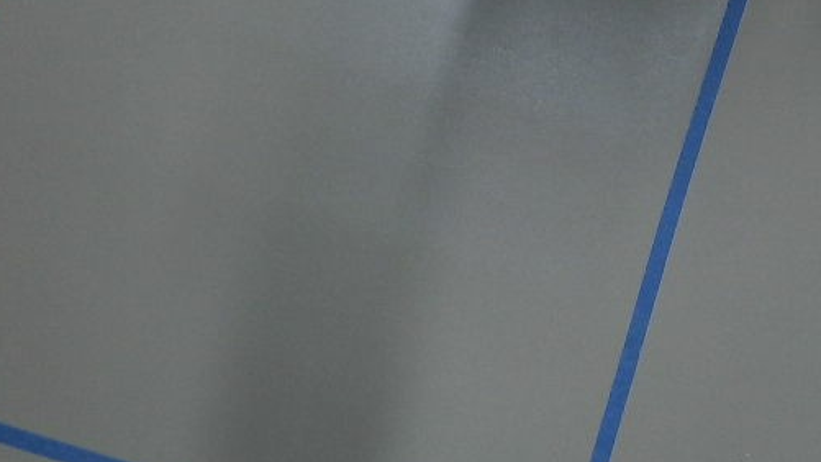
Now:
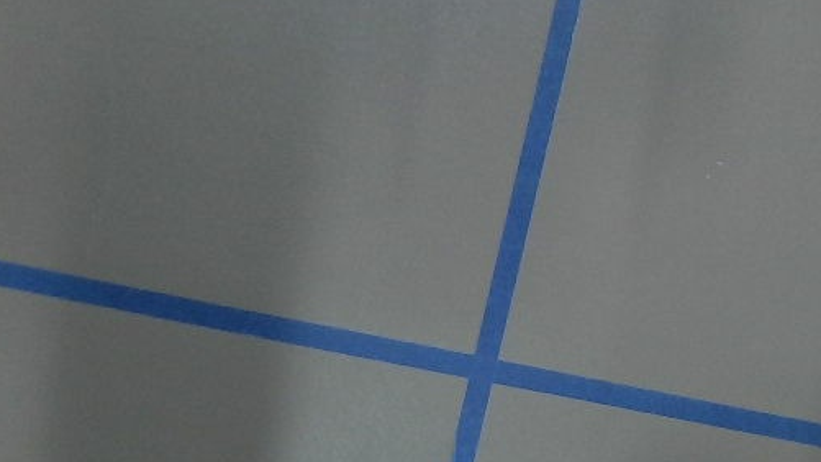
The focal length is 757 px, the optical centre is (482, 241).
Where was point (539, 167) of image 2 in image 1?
[610, 444]
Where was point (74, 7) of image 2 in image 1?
[283, 301]
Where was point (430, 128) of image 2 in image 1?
[529, 407]
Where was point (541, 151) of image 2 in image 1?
[612, 431]
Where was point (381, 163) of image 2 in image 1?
[490, 431]
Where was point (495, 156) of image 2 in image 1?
[577, 432]
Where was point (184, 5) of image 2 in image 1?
[360, 305]
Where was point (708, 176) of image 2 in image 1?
[741, 460]
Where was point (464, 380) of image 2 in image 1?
out of view
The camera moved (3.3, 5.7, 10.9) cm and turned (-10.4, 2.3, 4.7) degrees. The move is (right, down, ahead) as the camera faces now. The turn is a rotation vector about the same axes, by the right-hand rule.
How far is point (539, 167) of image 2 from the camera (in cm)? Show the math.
In image 1: (610, 444)
Lens distortion: small
Corrected for the turn = (610, 444) rotated by (10.4, -2.3, -4.7) degrees = (586, 292)
Shift in y = 292 - 167 = 125 px
Pixels from centre = 292 - 241 = 51 px
Depth = (focal length * move down - pixels from centre * move ahead) / shift = (757 * 5.7 - 51 * 10.9) / 125 = (4314.9 - 555.9) / 125 = 3759 / 125 = 30.1 cm
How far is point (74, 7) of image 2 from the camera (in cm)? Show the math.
In image 1: (283, 301)
Lens distortion: small
Corrected for the turn = (283, 301) rotated by (10.4, -2.3, -4.7) degrees = (250, 181)
Shift in x = 250 - 74 = 176 px
Pixels from centre = 250 - 482 = -232 px
Depth = (focal length * move right - pixels from centre * move ahead) / shift = (757 * 3.3 - (-232) * 10.9) / 176 = (2498.1 - (-2528.8)) / 176 = 5026.9 / 176 = 28.6 cm
